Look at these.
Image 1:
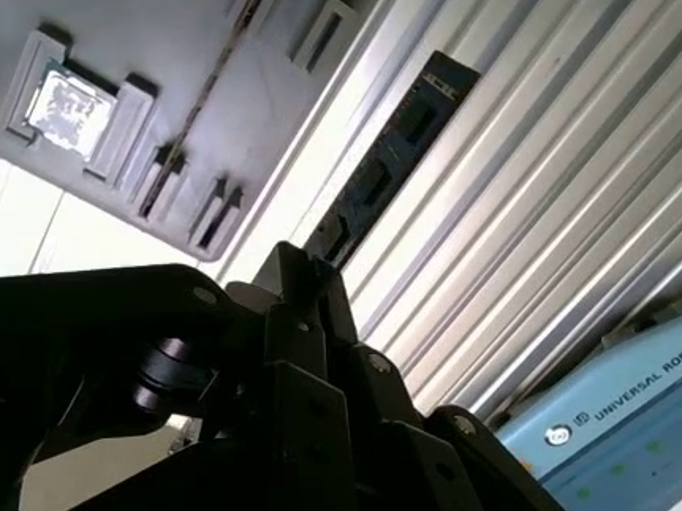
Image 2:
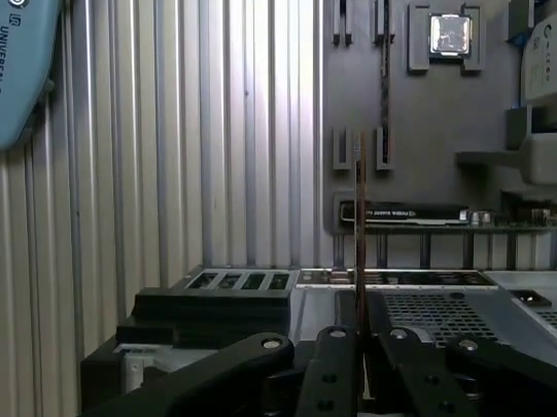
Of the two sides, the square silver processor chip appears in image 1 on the left.
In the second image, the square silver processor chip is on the right.
